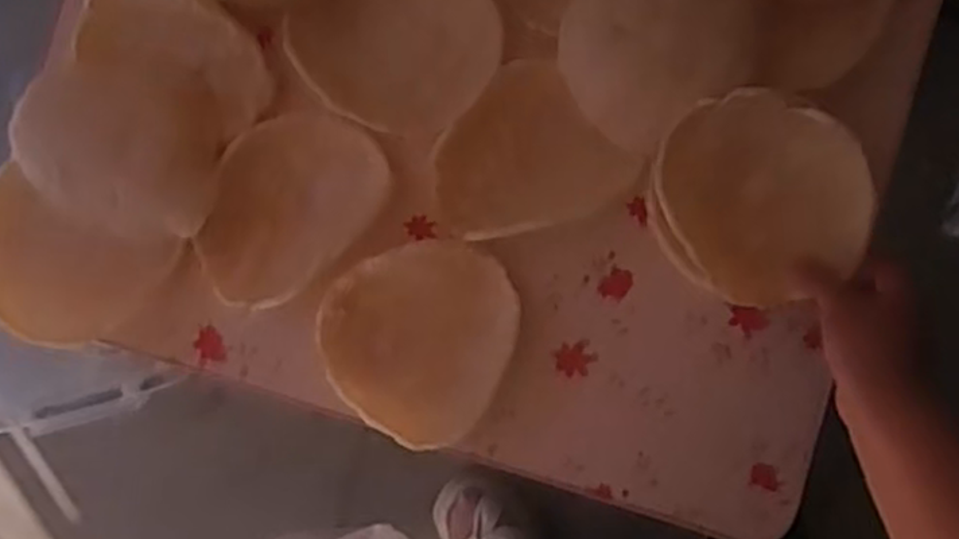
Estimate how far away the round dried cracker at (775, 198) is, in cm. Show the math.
Edges: (648, 198), (876, 198)
Actual span ≈ 14.0 cm
Apparent span = 876 - 648 = 228 px
Focal length ≈ 910 px
Depth = focal length × actual span / apparent span = 910 × 14.0 / 228 = 55.9 cm
